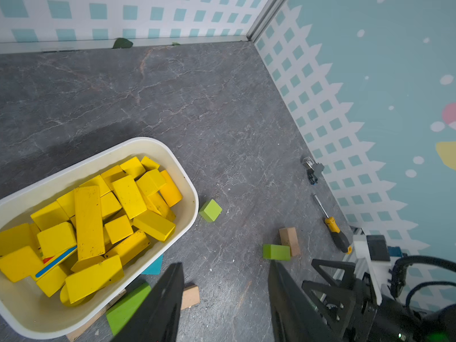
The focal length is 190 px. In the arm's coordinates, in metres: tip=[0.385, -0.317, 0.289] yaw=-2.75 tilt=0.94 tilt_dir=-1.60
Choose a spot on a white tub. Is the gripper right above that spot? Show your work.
White tub: pixel (22, 308)
Going straight down, the gripper lands at: (148, 253)
Error right in the picture ≈ -0.124 m
Error up in the picture ≈ -0.048 m
Picture right, in the arm's axes = (cos(yaw), sin(yaw)) = (cos(-2.75), sin(-2.75)) = (-0.924, -0.382)
Picture up, in the arm's axes = (-sin(yaw), cos(yaw)) = (0.382, -0.924)
Move = error right · picture right + error up · picture up = -0.124 · (-0.924, -0.382) + (-0.048) · (0.382, -0.924) = (0.096, 0.092) m
Goal = tip + move = (0.385, -0.317) + (0.096, 0.092) = (0.481, -0.225) m
Length of the move = √(0.096² + 0.092²) = 0.133 m
Lined up (within 0.02 m)? 0.133 ≥ 0.02, so no
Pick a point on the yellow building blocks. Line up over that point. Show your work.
Yellow building blocks: pixel (90, 225)
Going straight down, the gripper lands at: (148, 253)
Error right in the picture ≈ -0.080 m
Error up in the picture ≈ 0.035 m
Picture right, in the arm's axes = (cos(yaw), sin(yaw)) = (cos(-2.75), sin(-2.75)) = (-0.924, -0.382)
Picture up, in the arm's axes = (-sin(yaw), cos(yaw)) = (0.382, -0.924)
Move = error right · picture right + error up · picture up = -0.080 · (-0.924, -0.382) + 0.035 · (0.382, -0.924) = (0.087, -0.002) m
Goal = tip + move = (0.385, -0.317) + (0.087, -0.002) = (0.472, -0.319) m
Length of the move = √(0.087² + (-0.002)²) = 0.087 m
Lined up before moving (within 0.02 m)? 0.087 ≥ 0.02, so no
